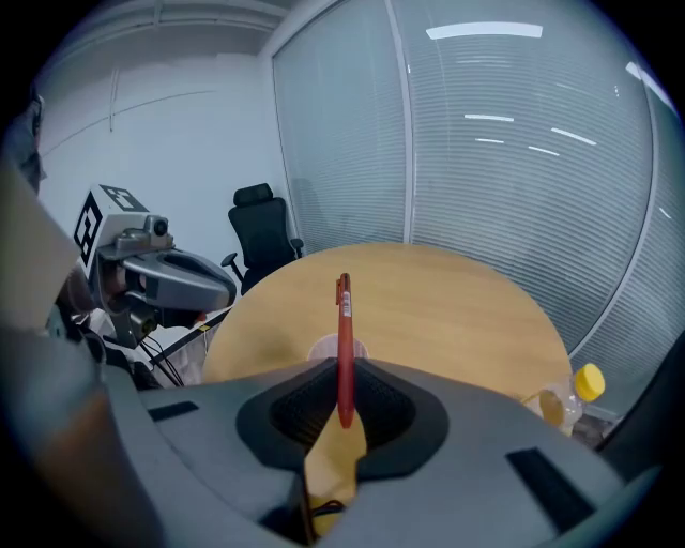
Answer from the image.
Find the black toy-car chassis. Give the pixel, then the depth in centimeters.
No black toy-car chassis in this image.
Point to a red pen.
column 343, row 346
